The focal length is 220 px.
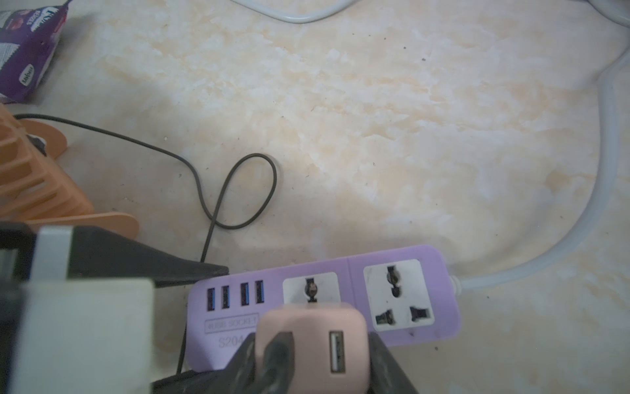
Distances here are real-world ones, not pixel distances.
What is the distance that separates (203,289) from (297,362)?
8.5 cm

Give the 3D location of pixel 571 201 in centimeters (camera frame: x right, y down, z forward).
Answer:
(18.3, -0.3, 15.5)

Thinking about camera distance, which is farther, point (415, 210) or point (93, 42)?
point (93, 42)

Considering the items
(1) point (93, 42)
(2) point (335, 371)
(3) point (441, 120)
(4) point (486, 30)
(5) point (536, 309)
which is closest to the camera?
(2) point (335, 371)

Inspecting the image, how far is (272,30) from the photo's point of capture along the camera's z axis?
23.1 centimetres

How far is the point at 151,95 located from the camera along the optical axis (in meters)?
0.219

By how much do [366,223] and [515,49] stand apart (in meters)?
0.204

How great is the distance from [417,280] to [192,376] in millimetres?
131

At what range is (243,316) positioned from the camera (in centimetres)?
12.3

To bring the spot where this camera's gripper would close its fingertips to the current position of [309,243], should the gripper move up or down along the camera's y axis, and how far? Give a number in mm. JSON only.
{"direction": "up", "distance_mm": 25}

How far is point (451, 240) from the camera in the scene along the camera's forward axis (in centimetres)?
15.4

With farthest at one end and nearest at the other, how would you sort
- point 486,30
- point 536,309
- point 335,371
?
point 486,30, point 536,309, point 335,371

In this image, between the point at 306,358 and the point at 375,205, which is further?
the point at 375,205

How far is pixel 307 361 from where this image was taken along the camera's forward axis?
0.070 m

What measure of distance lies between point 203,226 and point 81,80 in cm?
22.1

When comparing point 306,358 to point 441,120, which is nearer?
point 306,358

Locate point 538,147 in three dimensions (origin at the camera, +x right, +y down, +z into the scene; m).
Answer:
(0.173, -0.042, 0.168)

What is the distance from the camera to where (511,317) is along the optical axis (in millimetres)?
138

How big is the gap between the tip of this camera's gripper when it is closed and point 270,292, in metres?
0.039

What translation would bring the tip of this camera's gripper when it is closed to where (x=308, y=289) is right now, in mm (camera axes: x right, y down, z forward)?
(-2, -7, 28)

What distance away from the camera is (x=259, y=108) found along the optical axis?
203mm

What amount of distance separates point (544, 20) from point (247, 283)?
0.330 meters

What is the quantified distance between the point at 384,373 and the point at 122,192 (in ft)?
0.753

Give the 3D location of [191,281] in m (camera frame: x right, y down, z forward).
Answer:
(-0.071, 0.042, 0.130)

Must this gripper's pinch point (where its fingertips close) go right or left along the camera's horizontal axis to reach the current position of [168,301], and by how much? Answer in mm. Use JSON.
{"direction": "left", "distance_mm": 105}

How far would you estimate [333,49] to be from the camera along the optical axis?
0.216 metres

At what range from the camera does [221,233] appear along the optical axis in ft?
0.561
